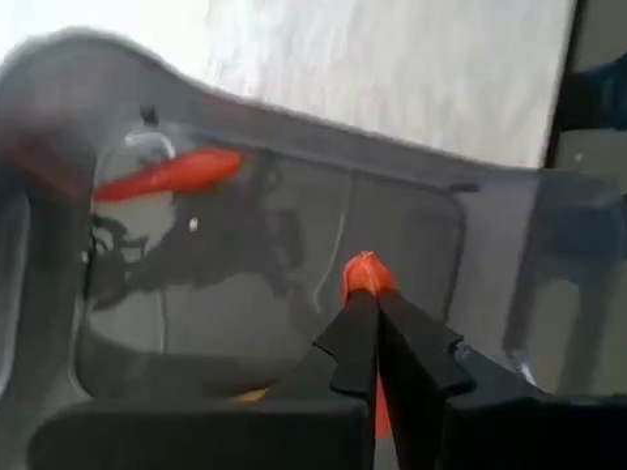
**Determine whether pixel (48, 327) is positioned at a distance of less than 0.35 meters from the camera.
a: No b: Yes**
b

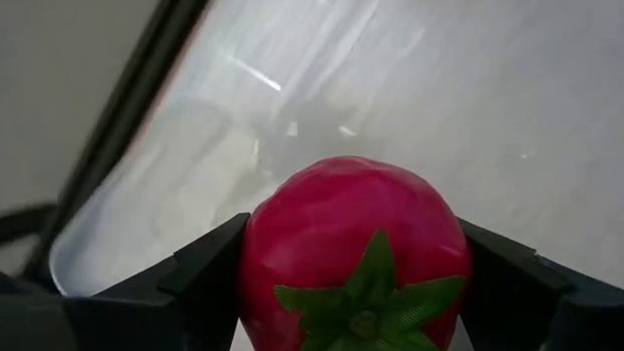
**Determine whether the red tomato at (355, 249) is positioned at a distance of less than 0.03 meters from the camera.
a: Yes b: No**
b

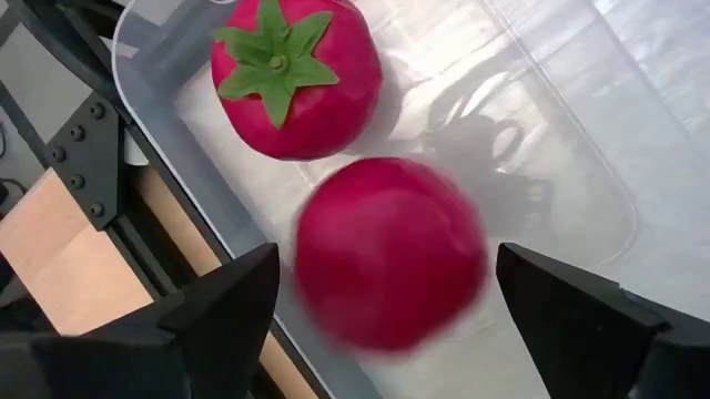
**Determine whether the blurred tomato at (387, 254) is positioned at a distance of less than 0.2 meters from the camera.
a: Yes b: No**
a

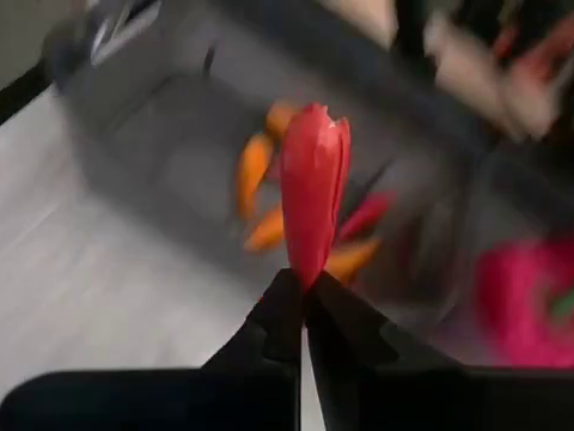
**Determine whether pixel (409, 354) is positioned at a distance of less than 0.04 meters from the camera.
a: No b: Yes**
a

